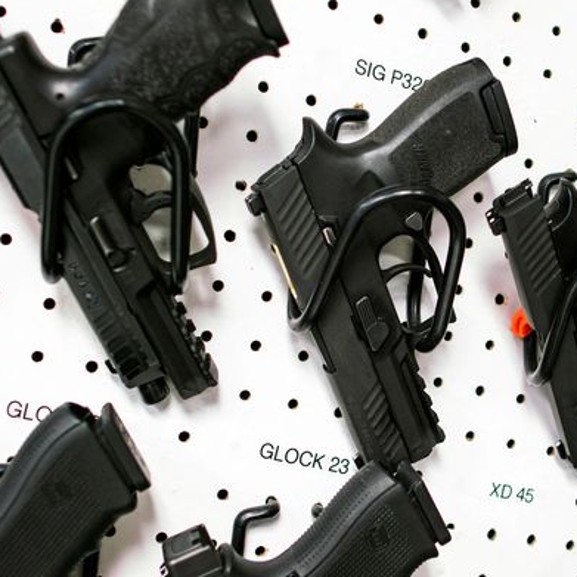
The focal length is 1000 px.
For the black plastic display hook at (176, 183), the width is 5.5 centimetres.
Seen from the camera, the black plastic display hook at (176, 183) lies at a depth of 37.1 centimetres.
